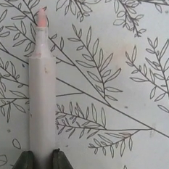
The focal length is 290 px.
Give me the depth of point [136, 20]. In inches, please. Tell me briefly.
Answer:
From where the picture was taken, point [136, 20] is about 5.5 in away.
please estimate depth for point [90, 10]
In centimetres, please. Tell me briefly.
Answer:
The z-distance from the camera to point [90, 10] is 13.7 cm.
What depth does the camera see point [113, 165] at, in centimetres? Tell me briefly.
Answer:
Point [113, 165] lies at roughly 15.1 cm from the camera.
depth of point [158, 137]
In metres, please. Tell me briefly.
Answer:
The distance from the camera to point [158, 137] is 0.150 m.
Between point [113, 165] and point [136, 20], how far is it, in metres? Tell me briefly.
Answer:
In the real scene, point [136, 20] and point [113, 165] are separated by 0.073 m, point to point.
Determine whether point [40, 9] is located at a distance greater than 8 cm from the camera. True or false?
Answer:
true
